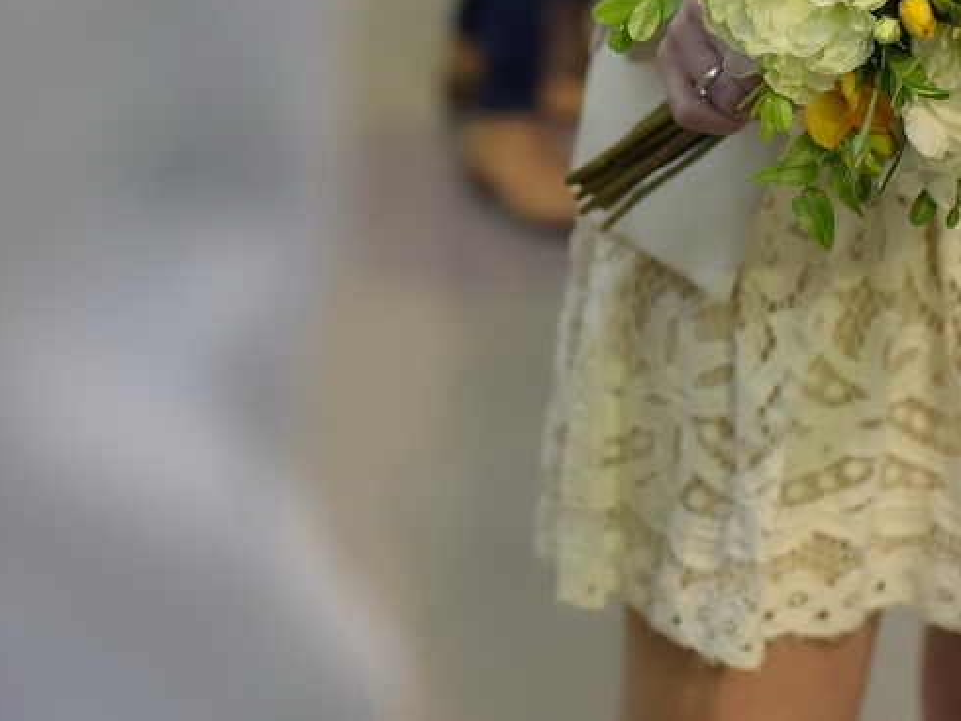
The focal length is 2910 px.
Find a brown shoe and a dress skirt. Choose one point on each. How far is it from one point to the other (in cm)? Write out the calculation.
Brown shoe: at (518, 169), depth ~ 379.1 cm
Dress skirt: at (912, 426), depth ~ 176.1 cm
Difference across the image ~ 24.3 cm
Depth difference = 379.1 - 176.1 = 203.0 cm
Total distance = sqrt(difference across the image**2 + depth difference**2) = sqrt(24.3**2 + 203.0**2) = 204.4 cm
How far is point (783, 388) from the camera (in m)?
1.70
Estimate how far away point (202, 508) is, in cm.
90.1
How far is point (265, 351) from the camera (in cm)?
90.0
